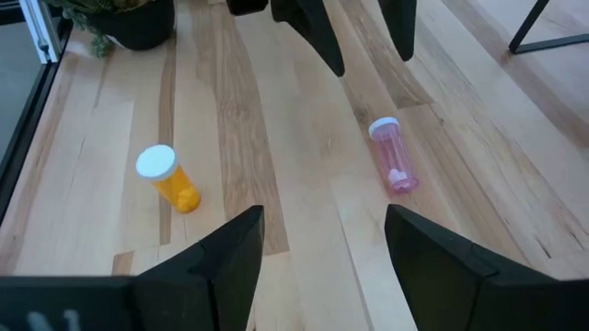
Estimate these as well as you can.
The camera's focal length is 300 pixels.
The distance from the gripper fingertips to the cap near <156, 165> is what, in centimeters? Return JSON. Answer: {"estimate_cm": 13.9}
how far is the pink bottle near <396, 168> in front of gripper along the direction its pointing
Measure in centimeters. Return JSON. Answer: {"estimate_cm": 14.2}
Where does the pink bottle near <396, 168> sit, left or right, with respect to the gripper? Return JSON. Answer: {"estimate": "right"}
